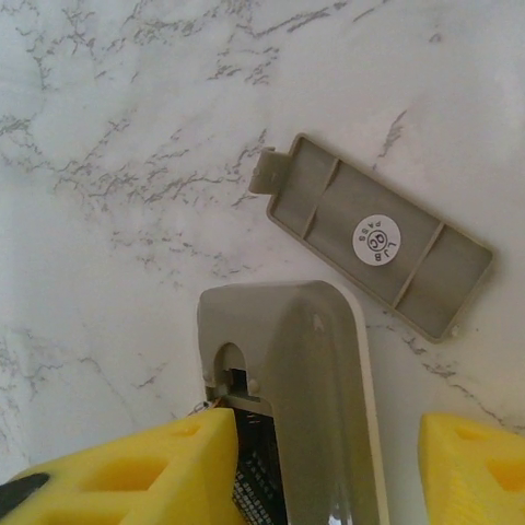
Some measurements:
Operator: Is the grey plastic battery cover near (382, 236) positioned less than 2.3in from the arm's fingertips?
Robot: Yes.
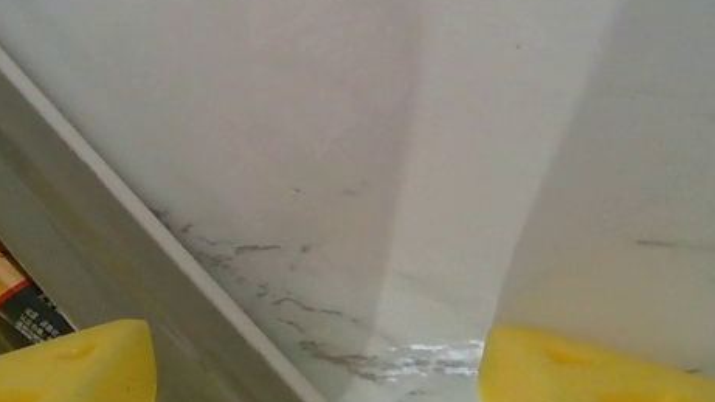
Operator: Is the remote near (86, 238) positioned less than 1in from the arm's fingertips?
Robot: No.
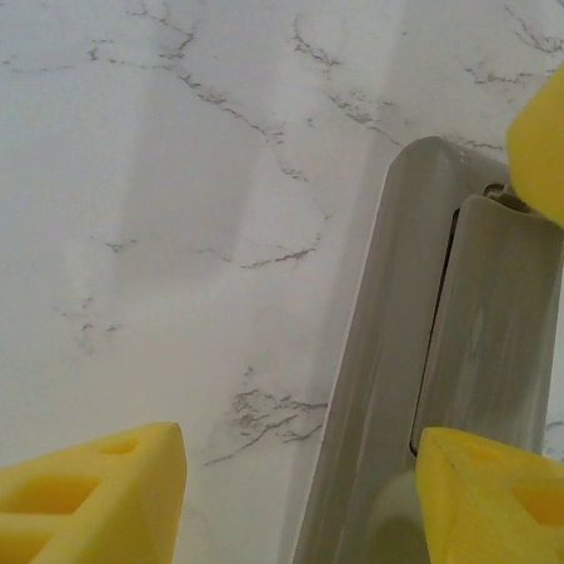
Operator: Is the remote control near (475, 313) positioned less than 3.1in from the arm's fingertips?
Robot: Yes.
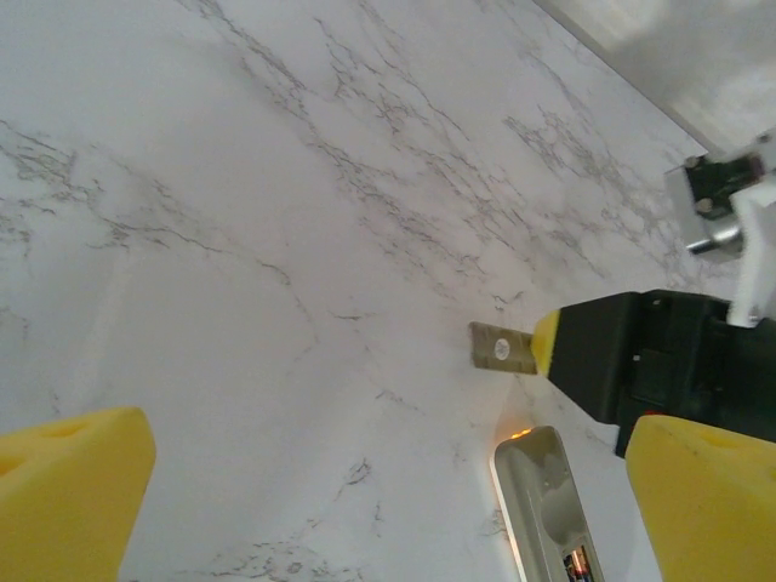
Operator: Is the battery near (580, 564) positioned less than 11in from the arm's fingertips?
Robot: Yes.
